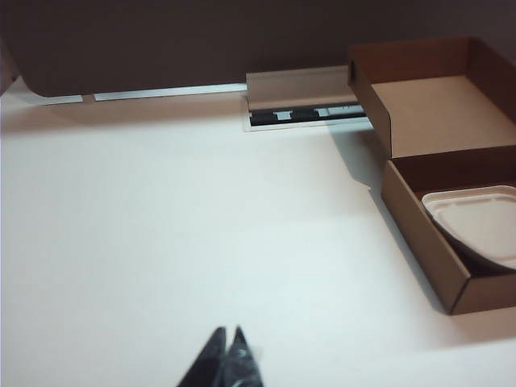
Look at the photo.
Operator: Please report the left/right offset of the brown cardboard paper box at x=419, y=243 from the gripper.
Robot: Approximately 7.1 in right.
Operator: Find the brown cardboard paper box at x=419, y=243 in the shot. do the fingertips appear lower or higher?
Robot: The fingertips are lower in the shot.
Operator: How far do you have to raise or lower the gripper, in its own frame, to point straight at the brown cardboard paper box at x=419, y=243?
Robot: Move the gripper 6.6 in down.
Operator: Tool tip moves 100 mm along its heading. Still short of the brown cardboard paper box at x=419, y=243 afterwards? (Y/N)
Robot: Y
